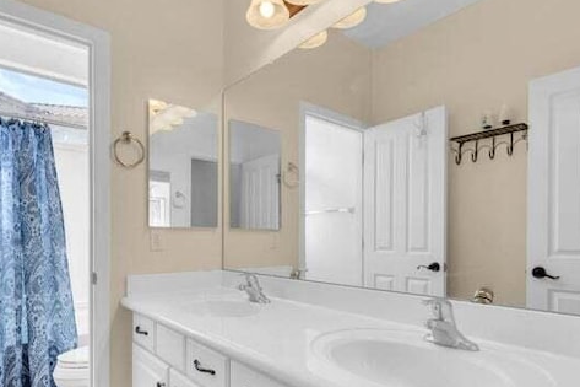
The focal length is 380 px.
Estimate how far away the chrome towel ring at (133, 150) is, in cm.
178.5
